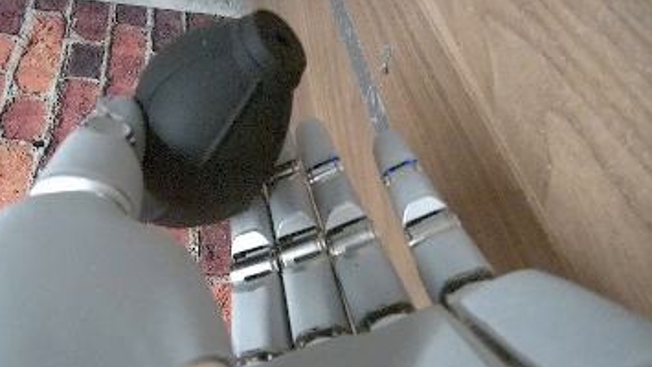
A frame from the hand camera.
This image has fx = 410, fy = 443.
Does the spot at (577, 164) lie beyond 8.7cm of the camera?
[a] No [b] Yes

b

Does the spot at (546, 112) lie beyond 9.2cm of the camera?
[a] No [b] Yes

b

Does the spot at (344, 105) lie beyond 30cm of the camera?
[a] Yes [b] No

a

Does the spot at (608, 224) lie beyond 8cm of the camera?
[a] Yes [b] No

a

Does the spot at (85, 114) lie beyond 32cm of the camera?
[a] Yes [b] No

a

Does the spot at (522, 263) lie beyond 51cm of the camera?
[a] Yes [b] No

b

